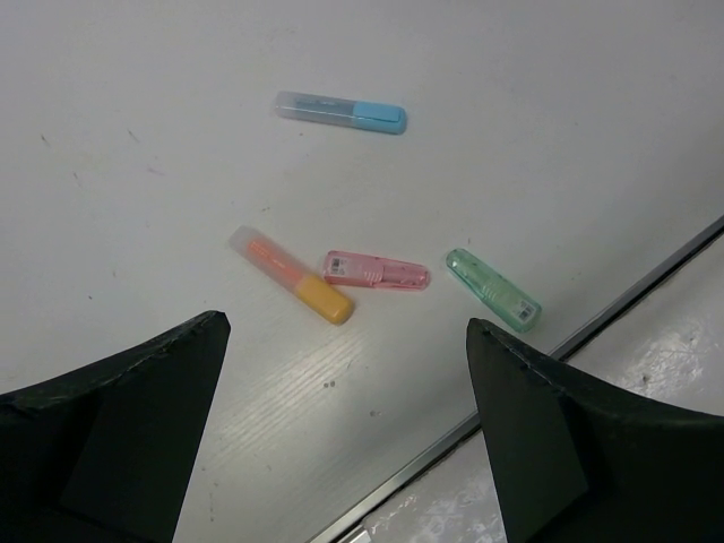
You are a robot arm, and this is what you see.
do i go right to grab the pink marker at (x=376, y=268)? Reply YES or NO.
YES.
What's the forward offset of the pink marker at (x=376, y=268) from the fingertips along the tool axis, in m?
0.151 metres or so.
